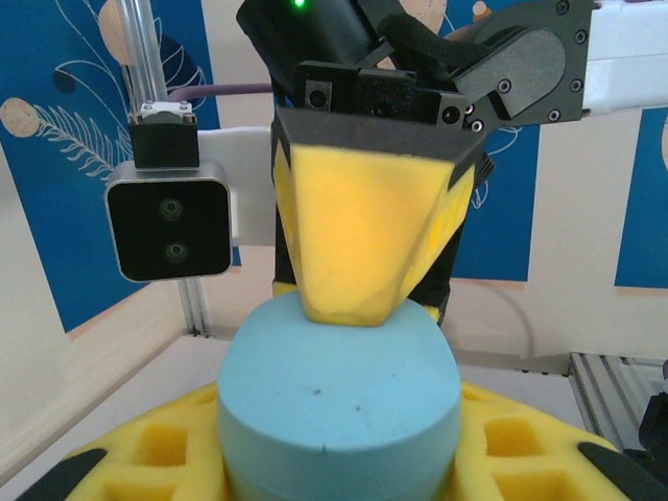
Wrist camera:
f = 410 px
what depth is point (x=628, y=174) at
(in mm) Roughly is fine.
Answer: Somewhere near 573 mm.
Find the distance between point (x=186, y=386) and the camera. (in mm) Roughly is fine.
Answer: Maybe 672 mm.
Which sits further from the lens, point (x=281, y=330) or point (x=497, y=326)?
Answer: I'd go with point (x=497, y=326).
What's the range from the camera to point (x=145, y=201)? (in mm) Roughly is fine.
Answer: Roughly 144 mm from the viewpoint.
What depth does the camera see point (x=21, y=296) at? (in mm) Roughly is fine.
Answer: Its depth is about 548 mm.
At what distance from the camera does point (x=444, y=148) appear? (in mm) Roughly is fine.
Answer: It's roughly 85 mm from the lens.
